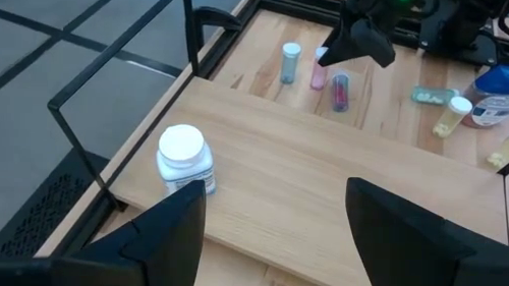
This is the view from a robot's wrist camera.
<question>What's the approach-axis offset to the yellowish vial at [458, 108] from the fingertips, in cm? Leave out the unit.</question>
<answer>31.6</answer>
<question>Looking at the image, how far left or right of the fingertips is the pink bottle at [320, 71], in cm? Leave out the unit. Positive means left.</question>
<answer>-10.5</answer>
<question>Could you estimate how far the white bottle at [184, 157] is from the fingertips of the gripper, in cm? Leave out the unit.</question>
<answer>18.1</answer>
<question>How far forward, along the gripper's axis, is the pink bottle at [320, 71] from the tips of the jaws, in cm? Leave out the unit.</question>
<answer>42.1</answer>
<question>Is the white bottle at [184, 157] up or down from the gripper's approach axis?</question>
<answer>down</answer>
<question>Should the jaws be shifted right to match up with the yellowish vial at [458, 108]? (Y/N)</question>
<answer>Y</answer>
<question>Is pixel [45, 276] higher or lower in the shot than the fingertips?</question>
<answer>lower</answer>
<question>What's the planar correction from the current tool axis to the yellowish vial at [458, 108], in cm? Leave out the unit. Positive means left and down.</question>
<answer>-26.6, 5.5</answer>
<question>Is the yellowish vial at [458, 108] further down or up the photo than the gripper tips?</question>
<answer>up</answer>
